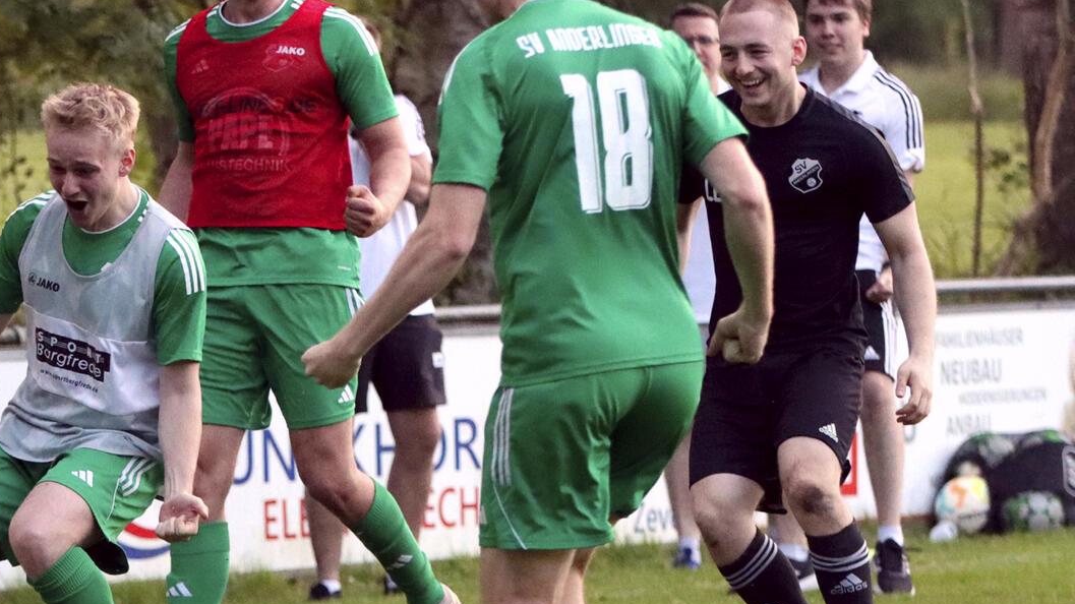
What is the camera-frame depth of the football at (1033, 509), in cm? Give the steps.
Opposite edges: (1001, 511), (1065, 511)
True span across the view ≈ 35.5 cm
Apparent span = 1065 - 1001 = 64 px
Focal length ≈ 4980 px
Distance = focal length × true span / apparent span = 4980 × 35.5 / 64 = 2762.3 cm
